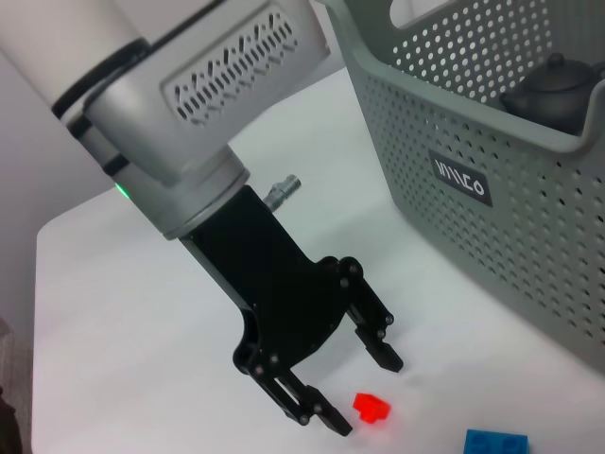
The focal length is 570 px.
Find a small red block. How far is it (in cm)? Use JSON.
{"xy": [371, 408], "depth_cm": 34.7}
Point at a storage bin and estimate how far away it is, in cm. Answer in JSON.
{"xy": [529, 228], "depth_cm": 28.9}
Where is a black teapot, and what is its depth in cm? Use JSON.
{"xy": [558, 90], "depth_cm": 46.8}
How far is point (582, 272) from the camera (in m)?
0.269
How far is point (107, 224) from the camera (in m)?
0.674
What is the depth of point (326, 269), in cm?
30.1
